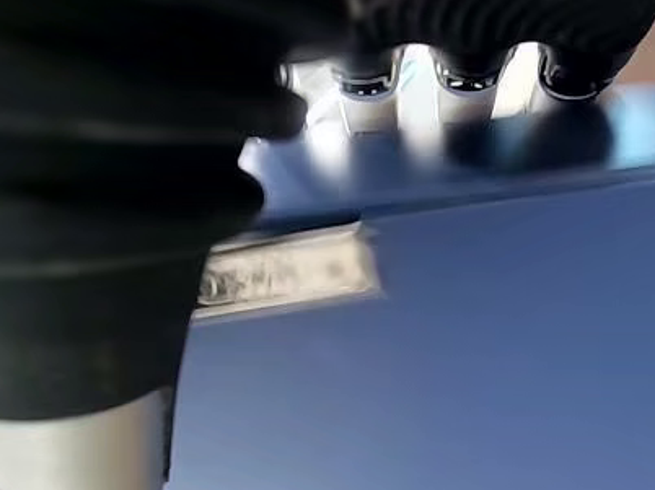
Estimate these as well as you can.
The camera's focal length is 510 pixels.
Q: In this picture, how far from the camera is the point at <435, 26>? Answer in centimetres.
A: 7.3 cm
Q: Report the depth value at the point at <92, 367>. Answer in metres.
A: 0.078 m
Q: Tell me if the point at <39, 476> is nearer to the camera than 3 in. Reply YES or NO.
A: NO
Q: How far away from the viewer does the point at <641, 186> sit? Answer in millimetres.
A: 126 mm
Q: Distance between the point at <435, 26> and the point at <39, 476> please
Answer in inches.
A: 5.0 in
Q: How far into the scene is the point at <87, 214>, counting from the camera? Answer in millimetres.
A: 65 mm
